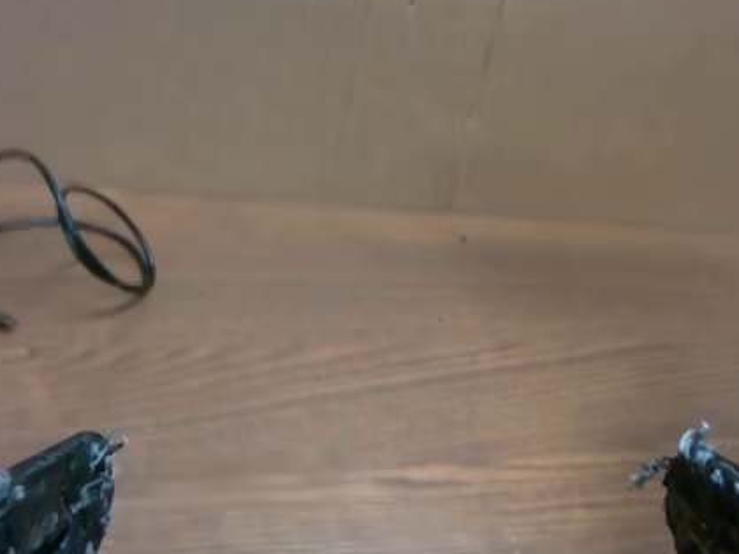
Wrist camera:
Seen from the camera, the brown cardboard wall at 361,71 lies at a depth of 0.600 m.
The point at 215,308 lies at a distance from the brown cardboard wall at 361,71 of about 0.300 m.
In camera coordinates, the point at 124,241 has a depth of 0.523 m.
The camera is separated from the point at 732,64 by 0.689 m.
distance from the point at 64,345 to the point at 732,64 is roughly 0.793 m
